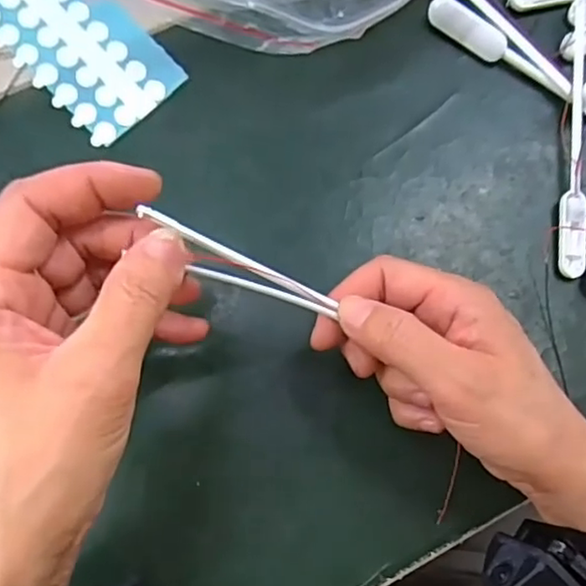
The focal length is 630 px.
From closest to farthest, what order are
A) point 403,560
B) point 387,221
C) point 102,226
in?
point 102,226, point 403,560, point 387,221

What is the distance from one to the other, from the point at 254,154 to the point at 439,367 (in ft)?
0.536

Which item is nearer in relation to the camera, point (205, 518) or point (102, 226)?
point (102, 226)

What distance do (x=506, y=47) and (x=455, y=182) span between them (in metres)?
0.076

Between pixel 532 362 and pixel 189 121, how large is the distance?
0.695 feet

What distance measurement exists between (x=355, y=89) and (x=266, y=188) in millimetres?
72

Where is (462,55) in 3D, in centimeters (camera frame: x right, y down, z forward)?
(9.4, -12.2, 36.2)

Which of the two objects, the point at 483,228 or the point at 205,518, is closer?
the point at 205,518

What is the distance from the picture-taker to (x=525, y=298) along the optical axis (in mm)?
329

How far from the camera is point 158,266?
0.230m

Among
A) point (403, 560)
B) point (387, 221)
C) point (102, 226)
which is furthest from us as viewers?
point (387, 221)

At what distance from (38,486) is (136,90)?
8.64 inches

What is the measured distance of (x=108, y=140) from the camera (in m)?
0.344

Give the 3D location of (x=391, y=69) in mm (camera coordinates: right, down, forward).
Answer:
(55, -113, 359)

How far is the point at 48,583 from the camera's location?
0.214 m

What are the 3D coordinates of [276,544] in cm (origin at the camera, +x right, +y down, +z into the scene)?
(-0.8, 12.5, 29.2)

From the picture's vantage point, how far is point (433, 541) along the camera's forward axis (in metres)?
0.292

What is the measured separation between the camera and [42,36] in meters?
0.355

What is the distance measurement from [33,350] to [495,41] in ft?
0.924

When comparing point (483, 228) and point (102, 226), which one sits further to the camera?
point (483, 228)

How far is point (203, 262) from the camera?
0.254m

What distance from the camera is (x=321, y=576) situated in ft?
0.941

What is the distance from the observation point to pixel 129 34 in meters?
0.357
